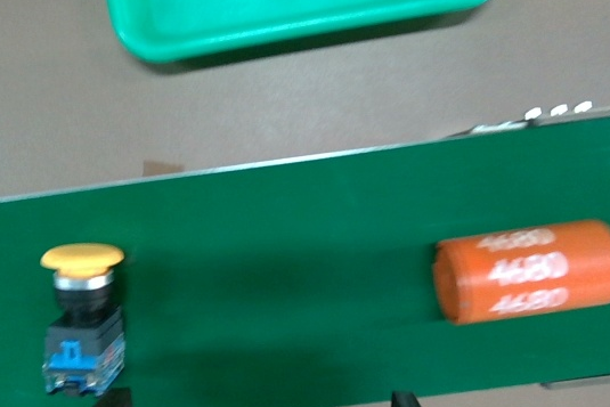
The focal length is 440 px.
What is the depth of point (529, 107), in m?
0.304
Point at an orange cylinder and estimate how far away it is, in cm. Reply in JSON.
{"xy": [549, 268], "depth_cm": 21.9}
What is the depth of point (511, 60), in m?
0.300
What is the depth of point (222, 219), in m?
0.247
